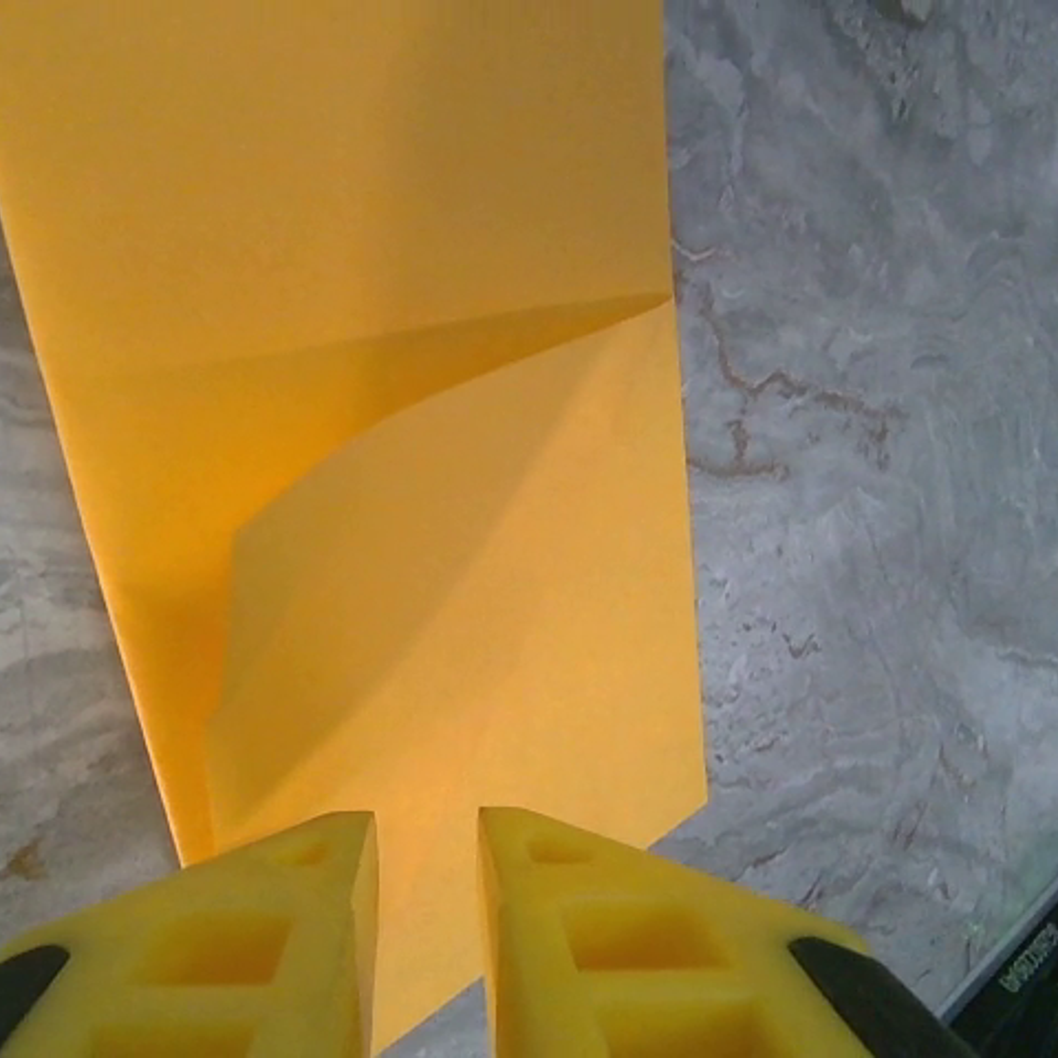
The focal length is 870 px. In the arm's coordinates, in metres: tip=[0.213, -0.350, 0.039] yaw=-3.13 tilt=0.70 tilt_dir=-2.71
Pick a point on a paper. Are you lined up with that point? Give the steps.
Paper: at (338, 247)
Spot straight below the gripper: (335, 794)
Gap right in the image ≈ 0.002 m
Gap up in the image ≈ 0.065 m
Image right, in the arm's axes = (cos(yaw), sin(yaw)) = (cos(-3.13), sin(-3.13)) = (-1.000, -0.012)
Image up, in the arm's axes = (-sin(yaw), cos(yaw)) = (0.012, -1.000)
Move = gap right · image right + gap up · image up = 0.002 · (-1.000, -0.012) + 0.065 · (0.012, -1.000) = (-0.001, -0.065) m
New position = tip + move = (0.213, -0.350) + (-0.001, -0.065) = (0.212, -0.415) m
Distance to move = √((-0.001)² + (-0.065)²) = 0.065 m
Lined up (within 0.02 m)? 0.065 ≥ 0.02, so no
